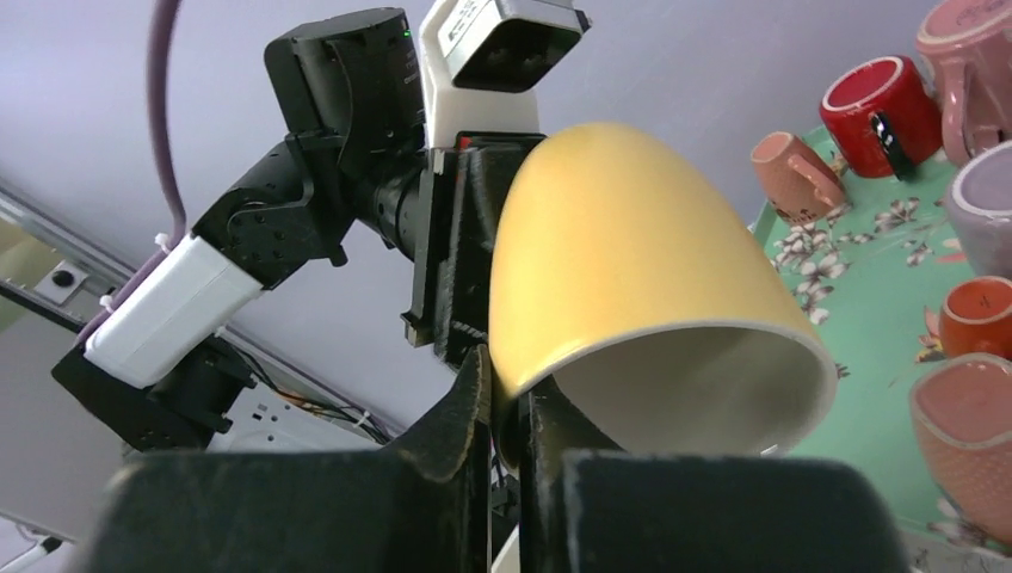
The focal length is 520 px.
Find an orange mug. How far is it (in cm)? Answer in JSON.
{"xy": [802, 185], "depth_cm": 51.9}
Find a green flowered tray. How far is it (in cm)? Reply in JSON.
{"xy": [869, 265], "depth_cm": 46.7}
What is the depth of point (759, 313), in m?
0.10
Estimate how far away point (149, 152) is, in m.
0.65
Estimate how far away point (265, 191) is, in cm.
27.8
